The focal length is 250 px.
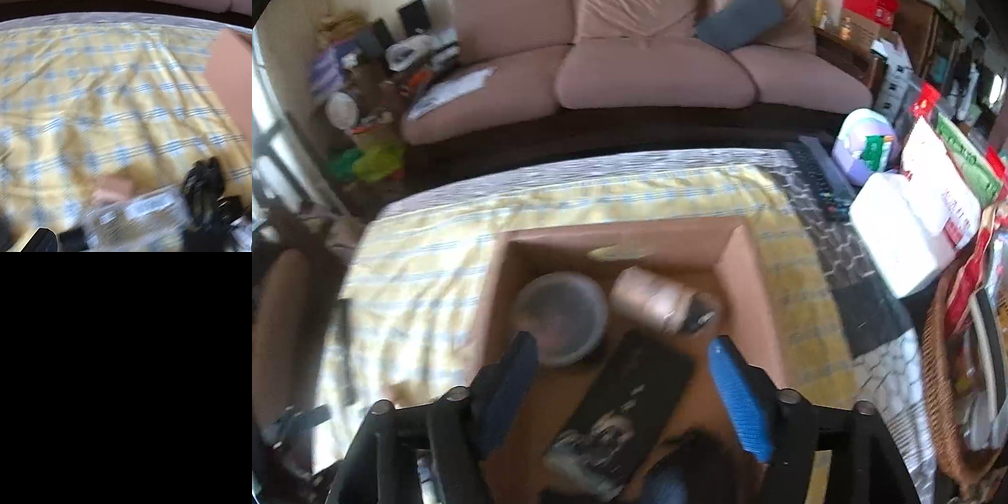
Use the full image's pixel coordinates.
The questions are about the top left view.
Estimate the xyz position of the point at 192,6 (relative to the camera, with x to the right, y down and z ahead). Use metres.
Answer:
(0.263, -0.521, 0.943)

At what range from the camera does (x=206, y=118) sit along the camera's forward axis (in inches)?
11.43

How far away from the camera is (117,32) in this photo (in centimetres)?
38.9

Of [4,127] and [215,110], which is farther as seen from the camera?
[215,110]

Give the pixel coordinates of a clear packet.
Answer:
[136,221]

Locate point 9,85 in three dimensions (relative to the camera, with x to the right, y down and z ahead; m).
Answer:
(-0.144, -0.054, 0.279)

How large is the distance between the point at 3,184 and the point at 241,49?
11.62 inches

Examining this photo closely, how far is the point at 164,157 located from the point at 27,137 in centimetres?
13.8

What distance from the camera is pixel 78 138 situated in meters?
0.239

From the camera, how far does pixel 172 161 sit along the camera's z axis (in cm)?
23.9

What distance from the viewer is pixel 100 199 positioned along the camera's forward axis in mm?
200

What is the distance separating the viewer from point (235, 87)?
0.290m

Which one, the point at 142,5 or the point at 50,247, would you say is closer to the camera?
the point at 50,247

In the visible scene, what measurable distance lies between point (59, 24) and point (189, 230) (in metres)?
0.381

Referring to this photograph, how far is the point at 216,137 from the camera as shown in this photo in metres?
0.273

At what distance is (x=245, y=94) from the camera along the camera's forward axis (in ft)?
0.894

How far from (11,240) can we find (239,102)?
0.941 feet

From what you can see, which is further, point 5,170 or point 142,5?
point 142,5

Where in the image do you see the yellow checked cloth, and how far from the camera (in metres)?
(76,98), 0.277 metres
